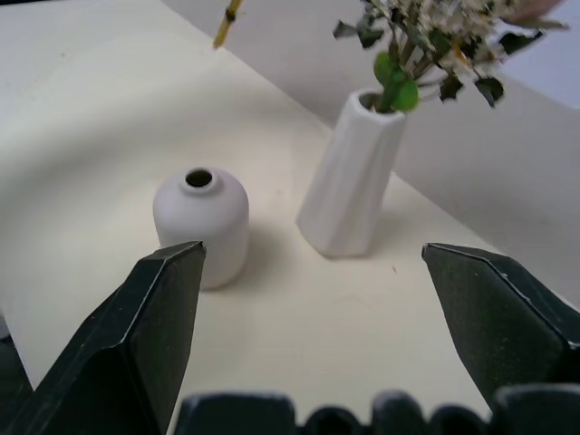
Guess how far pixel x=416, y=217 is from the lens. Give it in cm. About 39.7cm.
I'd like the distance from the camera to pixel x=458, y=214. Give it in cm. About 42.5cm.
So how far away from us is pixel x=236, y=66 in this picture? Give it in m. About 0.559m.
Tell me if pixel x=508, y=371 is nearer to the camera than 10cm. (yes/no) Yes.
